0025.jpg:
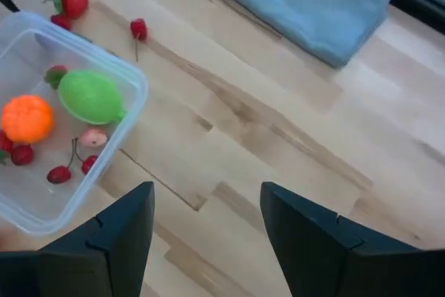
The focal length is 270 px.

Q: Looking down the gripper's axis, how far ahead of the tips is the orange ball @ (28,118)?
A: Approximately 16.7cm.
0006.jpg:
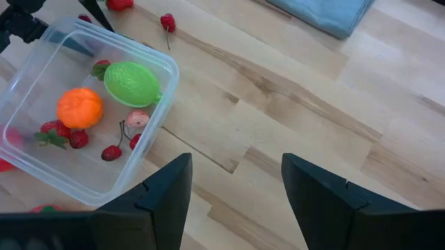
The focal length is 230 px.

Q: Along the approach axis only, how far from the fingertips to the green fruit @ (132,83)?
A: Approximately 16.2cm.
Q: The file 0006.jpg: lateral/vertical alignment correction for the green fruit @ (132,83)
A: 11.3cm to the left, 0.9cm up.
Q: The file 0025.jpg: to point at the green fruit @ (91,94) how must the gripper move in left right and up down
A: 10.7cm to the left, 1.2cm up.
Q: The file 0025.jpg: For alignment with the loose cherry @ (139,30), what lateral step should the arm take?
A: 7.1cm to the left.
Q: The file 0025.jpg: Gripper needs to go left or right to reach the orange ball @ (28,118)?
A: Left.
